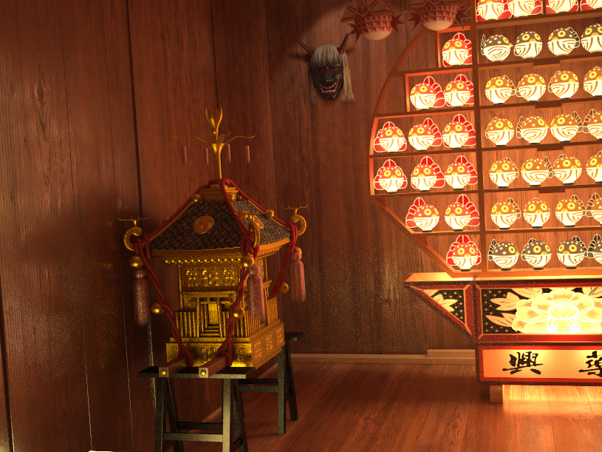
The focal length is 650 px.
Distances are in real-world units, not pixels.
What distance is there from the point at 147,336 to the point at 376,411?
120 centimetres

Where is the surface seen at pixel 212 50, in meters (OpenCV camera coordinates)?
(-0.48, -0.95, 3.59)

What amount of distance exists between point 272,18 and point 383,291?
194cm

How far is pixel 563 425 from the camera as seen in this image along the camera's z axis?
2886 mm

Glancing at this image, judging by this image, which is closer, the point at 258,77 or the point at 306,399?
the point at 306,399

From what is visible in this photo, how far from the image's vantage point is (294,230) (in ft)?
9.98

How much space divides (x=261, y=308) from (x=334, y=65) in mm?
2088

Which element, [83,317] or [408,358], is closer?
[83,317]

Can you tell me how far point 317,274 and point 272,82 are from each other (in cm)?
131

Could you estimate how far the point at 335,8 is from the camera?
4.20m

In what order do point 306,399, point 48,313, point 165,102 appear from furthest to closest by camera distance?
1. point 306,399
2. point 165,102
3. point 48,313

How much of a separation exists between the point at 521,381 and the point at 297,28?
2601 mm

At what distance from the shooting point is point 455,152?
341 centimetres

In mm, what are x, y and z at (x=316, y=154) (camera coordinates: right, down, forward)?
(104, -473, 4313)

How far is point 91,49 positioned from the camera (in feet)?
8.55

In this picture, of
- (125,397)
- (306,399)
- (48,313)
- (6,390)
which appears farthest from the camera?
(306,399)

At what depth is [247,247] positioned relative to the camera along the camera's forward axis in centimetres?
259

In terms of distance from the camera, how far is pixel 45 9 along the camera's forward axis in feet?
7.79

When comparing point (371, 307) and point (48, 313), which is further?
point (371, 307)

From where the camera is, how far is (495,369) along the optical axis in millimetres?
3305

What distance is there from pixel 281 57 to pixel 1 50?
239 centimetres

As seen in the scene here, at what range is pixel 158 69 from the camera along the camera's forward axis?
3.06 m

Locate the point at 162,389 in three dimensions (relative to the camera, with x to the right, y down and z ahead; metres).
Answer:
(-0.54, 0.64, 2.67)
